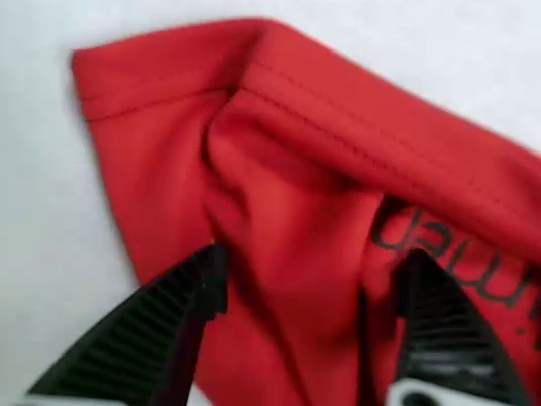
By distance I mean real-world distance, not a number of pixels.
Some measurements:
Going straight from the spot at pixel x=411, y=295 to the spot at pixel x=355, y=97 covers 55 mm.
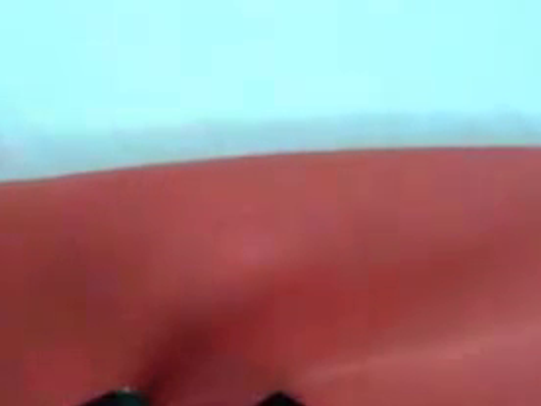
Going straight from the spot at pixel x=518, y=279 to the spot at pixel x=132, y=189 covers 65 mm.
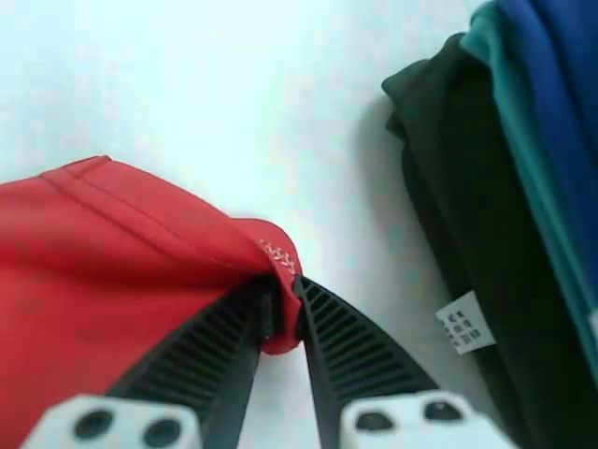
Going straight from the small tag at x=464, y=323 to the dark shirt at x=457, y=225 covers 28 mm.
